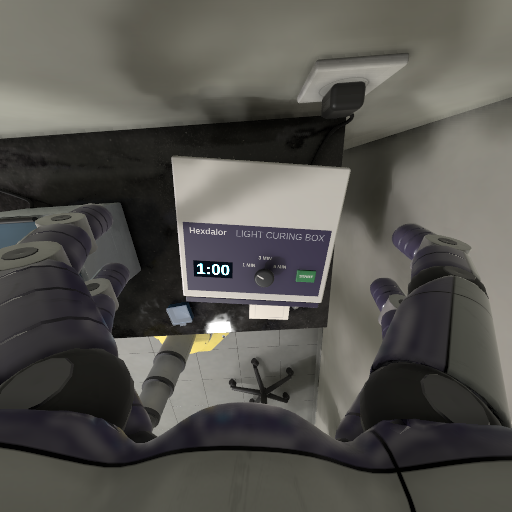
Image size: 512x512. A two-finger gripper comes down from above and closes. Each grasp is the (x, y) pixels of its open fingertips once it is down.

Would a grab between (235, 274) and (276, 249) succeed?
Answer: No

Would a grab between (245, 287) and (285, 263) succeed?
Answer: Yes

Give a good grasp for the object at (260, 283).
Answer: [[245, 275], [281, 272]]

